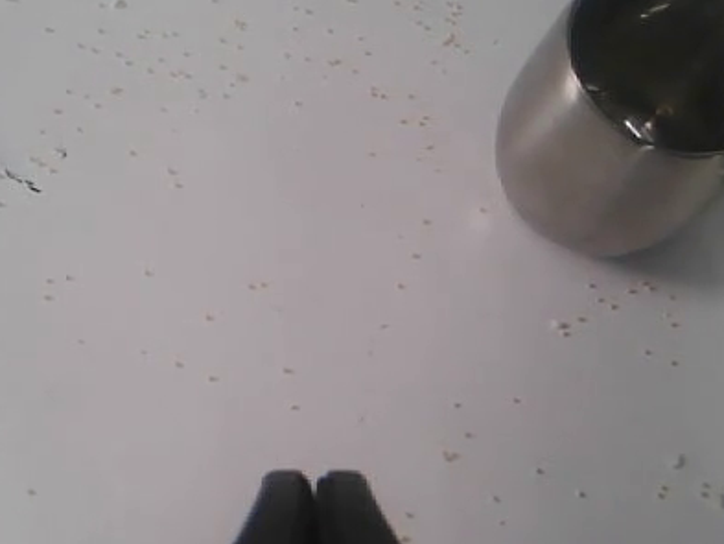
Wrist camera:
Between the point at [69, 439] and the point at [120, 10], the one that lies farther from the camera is the point at [120, 10].
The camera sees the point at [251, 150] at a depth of 313 mm.
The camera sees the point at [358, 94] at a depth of 329 mm.
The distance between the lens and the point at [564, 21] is 261 mm.
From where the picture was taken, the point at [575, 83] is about 252 mm away.
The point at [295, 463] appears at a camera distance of 272 mm.
